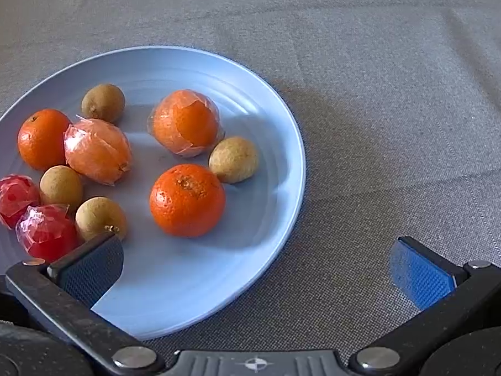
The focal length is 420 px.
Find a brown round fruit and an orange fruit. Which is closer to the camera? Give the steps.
Brown round fruit: at (103, 102), depth ~ 24.8 cm
Orange fruit: at (185, 199), depth ~ 19.3 cm
Comparison: 19.3 < 24.8
Closer to the camera: orange fruit
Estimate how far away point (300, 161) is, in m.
0.212
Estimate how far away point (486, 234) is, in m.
0.206
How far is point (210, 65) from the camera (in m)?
0.266
